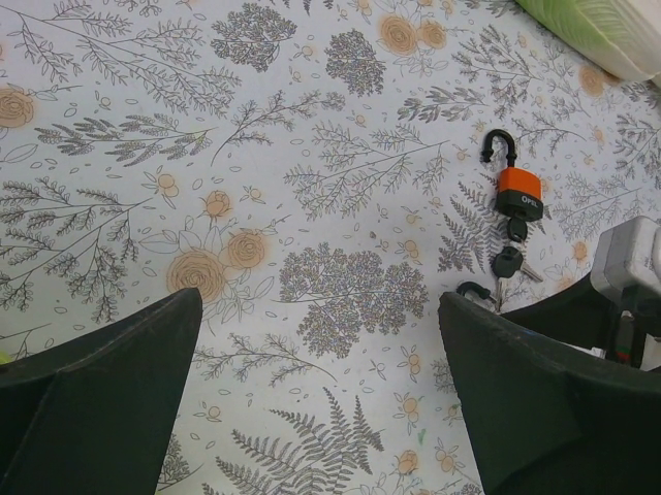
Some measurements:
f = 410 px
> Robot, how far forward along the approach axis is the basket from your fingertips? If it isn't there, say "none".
none
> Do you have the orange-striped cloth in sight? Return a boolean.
False
